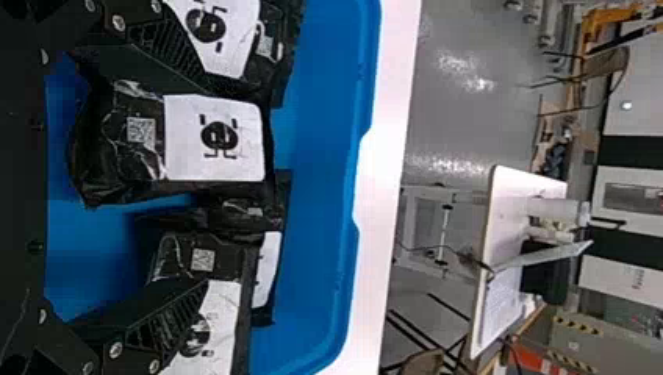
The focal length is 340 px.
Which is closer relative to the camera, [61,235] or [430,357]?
[61,235]

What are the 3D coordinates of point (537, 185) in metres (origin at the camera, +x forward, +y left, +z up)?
(1.366, -0.834, 0.004)

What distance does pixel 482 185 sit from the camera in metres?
2.948

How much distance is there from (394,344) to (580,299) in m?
8.219

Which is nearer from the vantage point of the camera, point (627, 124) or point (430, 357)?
point (430, 357)

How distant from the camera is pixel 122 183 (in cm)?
17.1

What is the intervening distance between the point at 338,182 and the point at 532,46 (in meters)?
4.039

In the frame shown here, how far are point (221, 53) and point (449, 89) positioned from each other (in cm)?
228.6

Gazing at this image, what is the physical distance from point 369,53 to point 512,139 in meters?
3.587

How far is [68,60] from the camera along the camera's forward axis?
0.625ft

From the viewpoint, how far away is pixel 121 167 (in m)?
0.168

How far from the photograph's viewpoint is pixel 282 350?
279 millimetres

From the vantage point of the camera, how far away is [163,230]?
21.3 centimetres

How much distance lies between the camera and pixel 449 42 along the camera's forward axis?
2.200m

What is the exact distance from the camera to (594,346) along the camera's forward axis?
632.6cm

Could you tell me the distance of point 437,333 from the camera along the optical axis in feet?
8.497

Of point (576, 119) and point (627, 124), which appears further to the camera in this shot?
point (627, 124)

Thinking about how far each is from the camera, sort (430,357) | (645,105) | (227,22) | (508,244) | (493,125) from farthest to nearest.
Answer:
(645,105), (493,125), (430,357), (508,244), (227,22)

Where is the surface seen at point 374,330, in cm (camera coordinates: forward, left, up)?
(48.7, -6.1, -20.9)

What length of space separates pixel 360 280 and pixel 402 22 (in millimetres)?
341

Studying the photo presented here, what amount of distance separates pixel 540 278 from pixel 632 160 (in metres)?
7.073

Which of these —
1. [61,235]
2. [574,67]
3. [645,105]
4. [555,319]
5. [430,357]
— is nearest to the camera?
[61,235]

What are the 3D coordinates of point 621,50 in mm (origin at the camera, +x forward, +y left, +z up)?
(3449, -2978, 1397)
